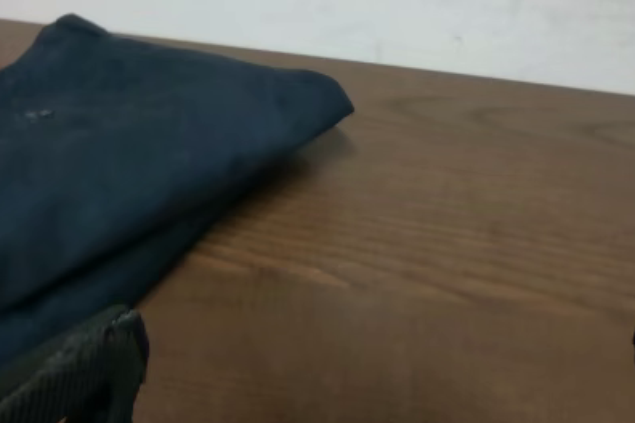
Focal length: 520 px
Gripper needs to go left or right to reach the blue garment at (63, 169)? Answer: left
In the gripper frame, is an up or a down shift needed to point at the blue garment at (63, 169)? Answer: Down.
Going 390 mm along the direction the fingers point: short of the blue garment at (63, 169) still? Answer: No.
